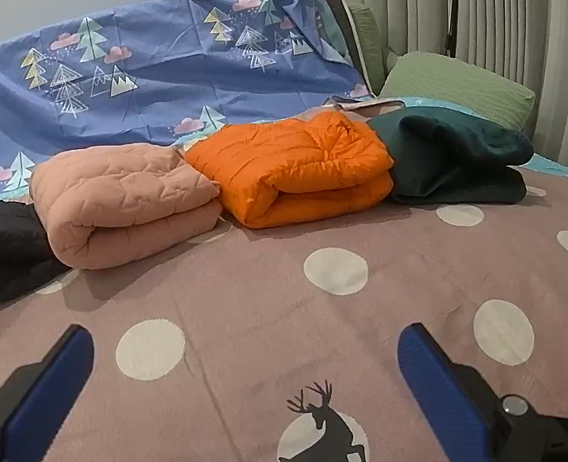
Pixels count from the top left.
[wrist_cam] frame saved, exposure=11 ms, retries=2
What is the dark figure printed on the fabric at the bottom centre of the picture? It is a deer with antlers.
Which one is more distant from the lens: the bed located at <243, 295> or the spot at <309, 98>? the spot at <309, 98>
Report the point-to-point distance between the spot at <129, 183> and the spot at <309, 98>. 87.0 cm
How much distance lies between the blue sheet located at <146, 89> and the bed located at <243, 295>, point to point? 88.1 cm
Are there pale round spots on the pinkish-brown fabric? Yes, there are.
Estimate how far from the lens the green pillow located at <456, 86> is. 96.2 cm
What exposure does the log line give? 11 ms
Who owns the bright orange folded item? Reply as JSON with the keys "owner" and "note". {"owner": null, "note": "The photo can't show who owns it."}
